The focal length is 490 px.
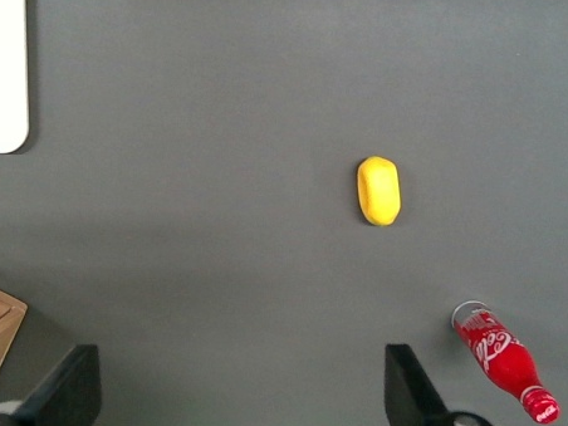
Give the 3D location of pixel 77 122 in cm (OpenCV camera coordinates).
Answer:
(-25.0, -10.9, 57.1)

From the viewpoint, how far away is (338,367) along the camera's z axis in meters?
0.659

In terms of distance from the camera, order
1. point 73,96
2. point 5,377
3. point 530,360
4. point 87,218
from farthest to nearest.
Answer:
point 5,377, point 87,218, point 73,96, point 530,360

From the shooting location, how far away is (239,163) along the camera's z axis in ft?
1.926

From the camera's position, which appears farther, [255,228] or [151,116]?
[255,228]

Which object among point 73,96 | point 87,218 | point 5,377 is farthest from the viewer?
point 5,377

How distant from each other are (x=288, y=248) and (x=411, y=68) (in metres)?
0.263

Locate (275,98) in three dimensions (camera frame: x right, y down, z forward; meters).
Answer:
(-0.010, -0.136, 0.568)

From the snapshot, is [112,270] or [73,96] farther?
[112,270]

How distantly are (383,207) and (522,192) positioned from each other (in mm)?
187

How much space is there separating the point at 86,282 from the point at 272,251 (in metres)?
0.245

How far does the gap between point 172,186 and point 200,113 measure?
96 millimetres

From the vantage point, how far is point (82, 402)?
13.0cm

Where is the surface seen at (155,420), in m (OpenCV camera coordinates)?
(-0.179, 0.287, 0.676)

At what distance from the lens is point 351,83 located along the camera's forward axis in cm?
56.6

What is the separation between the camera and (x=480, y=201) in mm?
605

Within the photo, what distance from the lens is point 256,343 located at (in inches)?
25.54

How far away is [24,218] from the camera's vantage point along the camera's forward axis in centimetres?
60.0

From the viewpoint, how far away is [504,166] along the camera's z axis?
1.951 feet

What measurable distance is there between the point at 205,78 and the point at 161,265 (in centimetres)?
24.2

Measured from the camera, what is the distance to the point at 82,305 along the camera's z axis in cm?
63.1

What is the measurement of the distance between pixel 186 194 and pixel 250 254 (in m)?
0.111
